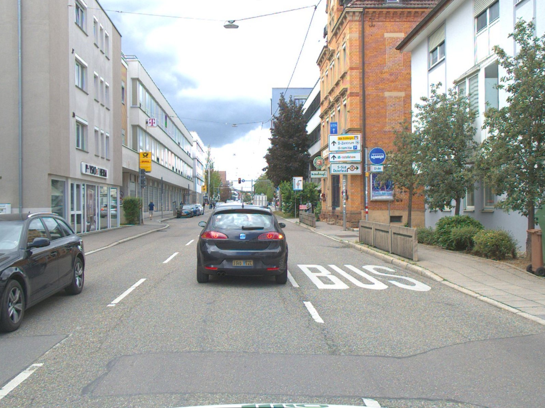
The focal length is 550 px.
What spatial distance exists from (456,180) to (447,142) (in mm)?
1247

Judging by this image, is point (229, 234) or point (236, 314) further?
point (229, 234)

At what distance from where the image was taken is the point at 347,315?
785 cm

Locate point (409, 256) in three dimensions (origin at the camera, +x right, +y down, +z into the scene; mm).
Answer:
(3601, 1303, 14527)

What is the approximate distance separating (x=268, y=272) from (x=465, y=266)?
541cm

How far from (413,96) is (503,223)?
10.4 m

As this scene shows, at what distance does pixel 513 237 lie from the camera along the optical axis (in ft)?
54.4

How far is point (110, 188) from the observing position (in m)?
32.1

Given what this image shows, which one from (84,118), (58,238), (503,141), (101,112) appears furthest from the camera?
(101,112)

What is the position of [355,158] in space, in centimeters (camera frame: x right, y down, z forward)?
(446, -233, 2978)

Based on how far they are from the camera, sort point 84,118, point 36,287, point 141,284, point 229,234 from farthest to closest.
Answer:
point 84,118, point 141,284, point 229,234, point 36,287

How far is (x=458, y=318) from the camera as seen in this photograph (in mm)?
7672

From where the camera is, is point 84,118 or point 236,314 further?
point 84,118

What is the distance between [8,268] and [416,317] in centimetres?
558

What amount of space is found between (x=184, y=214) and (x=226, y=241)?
51876 millimetres

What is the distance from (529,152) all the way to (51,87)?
1747 centimetres

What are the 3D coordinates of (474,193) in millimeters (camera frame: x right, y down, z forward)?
(7158, -356, 19722)

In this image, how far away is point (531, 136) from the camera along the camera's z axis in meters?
12.2

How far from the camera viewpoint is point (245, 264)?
9.66 meters

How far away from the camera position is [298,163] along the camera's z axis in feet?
189

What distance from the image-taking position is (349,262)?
578 inches

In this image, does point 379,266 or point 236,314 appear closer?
point 236,314

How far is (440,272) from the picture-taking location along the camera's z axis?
12046 millimetres
